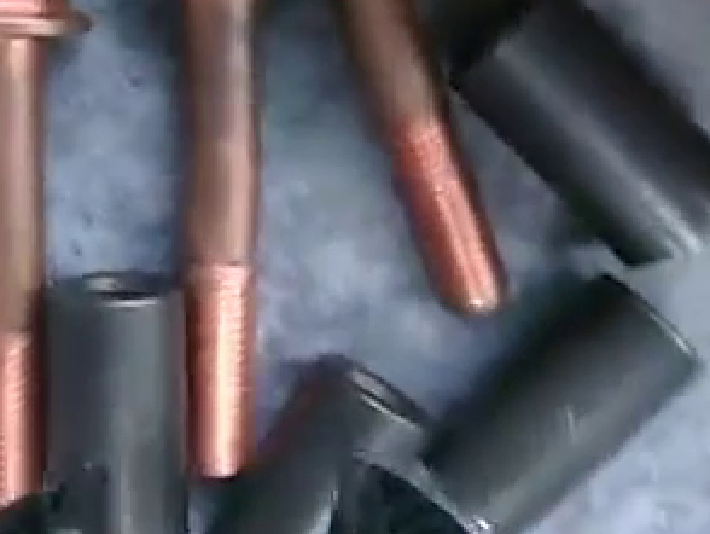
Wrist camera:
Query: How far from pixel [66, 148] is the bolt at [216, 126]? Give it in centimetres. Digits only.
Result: 2.3
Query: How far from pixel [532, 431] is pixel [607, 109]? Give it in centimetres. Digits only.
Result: 4.1
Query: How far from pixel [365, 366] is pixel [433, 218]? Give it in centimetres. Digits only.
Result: 2.3
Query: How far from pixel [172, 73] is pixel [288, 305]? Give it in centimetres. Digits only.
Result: 3.4
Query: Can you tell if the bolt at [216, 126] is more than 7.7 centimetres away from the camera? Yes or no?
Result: yes
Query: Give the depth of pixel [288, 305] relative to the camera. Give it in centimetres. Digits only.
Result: 14.7
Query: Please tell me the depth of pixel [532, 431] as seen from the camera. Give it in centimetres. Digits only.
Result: 14.0
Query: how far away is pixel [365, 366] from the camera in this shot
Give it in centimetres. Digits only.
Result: 14.9
